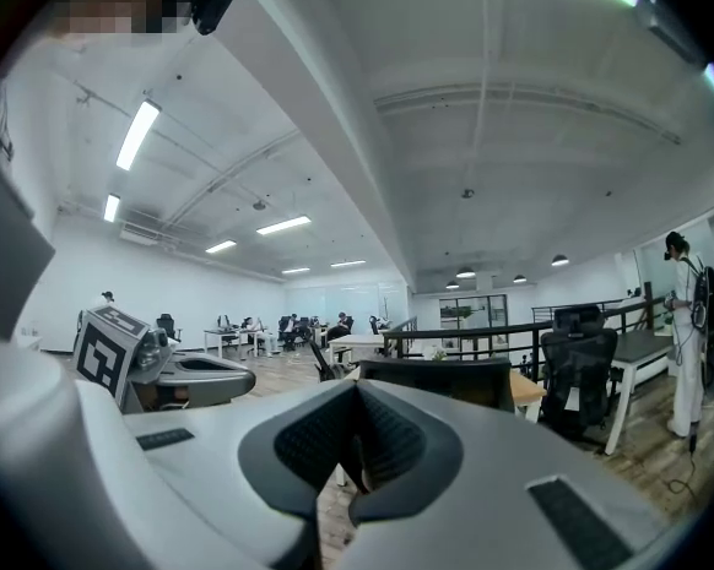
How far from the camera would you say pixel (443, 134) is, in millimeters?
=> 1842mm
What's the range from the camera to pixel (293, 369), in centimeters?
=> 354.0cm
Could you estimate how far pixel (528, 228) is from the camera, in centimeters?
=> 369.1cm
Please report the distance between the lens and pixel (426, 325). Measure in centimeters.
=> 546.0cm
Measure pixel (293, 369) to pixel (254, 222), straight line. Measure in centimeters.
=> 349.6cm
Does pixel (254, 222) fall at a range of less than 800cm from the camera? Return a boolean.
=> True
